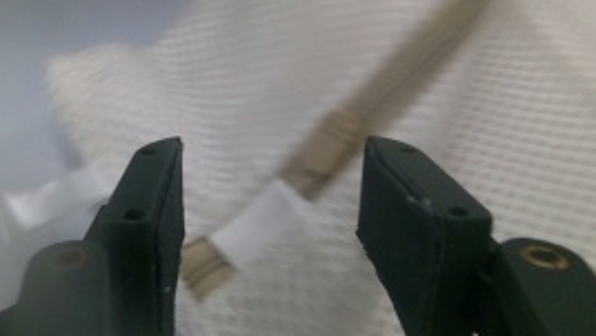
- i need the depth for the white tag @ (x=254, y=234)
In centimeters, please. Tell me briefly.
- That's 11.3 cm.
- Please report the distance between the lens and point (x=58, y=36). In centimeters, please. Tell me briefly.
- I'd say 18.6 cm.
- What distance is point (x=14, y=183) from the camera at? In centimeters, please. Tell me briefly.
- The depth is 14.8 cm.
